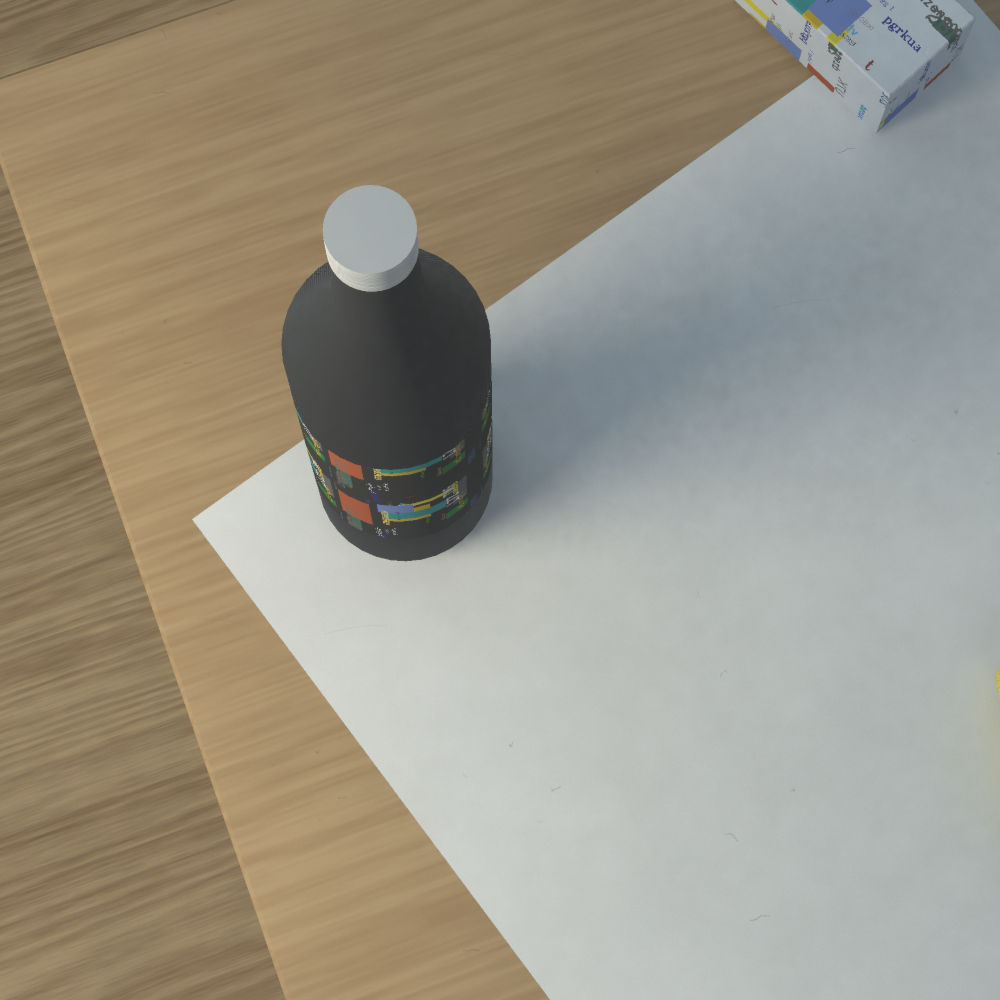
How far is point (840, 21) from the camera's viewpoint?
1092 millimetres

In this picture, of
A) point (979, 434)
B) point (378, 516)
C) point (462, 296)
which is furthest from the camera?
point (979, 434)

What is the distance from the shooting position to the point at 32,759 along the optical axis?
1702 mm

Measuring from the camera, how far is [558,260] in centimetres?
110.8

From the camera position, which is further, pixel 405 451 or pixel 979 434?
pixel 979 434

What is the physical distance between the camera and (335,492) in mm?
995

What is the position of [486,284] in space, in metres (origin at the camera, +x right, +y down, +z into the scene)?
(-0.006, -0.096, 1.106)

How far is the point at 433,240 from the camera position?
111.1 centimetres

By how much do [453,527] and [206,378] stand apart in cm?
13.7

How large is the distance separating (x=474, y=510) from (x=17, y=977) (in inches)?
29.86

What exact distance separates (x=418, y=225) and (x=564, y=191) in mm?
67

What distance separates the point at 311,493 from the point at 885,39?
0.320 metres

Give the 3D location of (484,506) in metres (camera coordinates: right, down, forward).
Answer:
(-0.007, 0.003, 1.071)

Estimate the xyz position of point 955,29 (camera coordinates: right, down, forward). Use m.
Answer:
(0.199, -0.206, 1.091)

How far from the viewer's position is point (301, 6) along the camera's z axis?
1140 millimetres

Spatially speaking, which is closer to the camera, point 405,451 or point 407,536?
point 405,451

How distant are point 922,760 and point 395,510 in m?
0.252

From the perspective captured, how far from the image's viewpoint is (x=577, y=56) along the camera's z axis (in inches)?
44.62

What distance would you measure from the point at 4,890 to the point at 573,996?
0.750m

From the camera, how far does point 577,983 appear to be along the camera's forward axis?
3.373ft

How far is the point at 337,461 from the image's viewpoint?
36.94 inches

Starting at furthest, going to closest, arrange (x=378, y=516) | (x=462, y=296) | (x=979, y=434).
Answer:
1. (x=979, y=434)
2. (x=378, y=516)
3. (x=462, y=296)

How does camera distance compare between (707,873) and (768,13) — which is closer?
(707,873)
